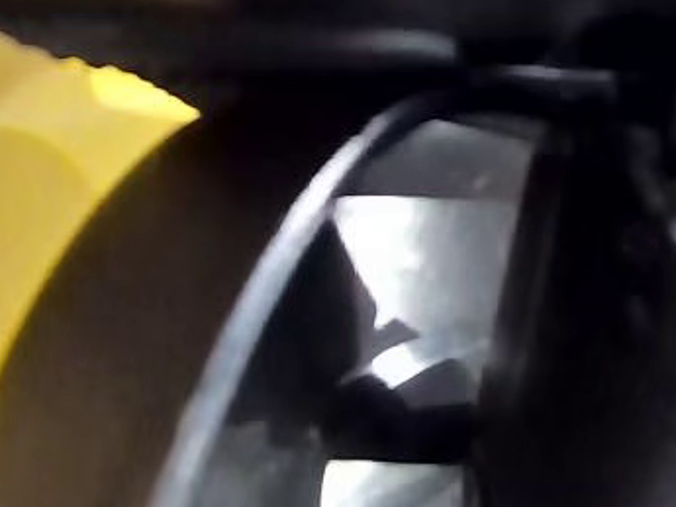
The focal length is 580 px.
how far is the spot at (318, 239) from the spot at (351, 161) in real life Answer: 0.023 m
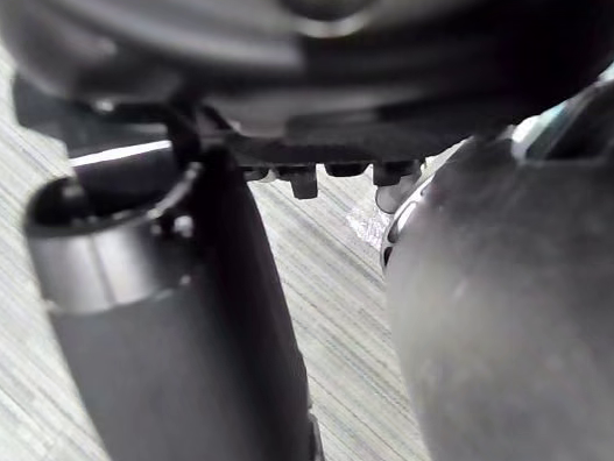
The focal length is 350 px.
how far is the spot at (519, 439) from the spot at (6, 415) in real life Answer: 1.370 m
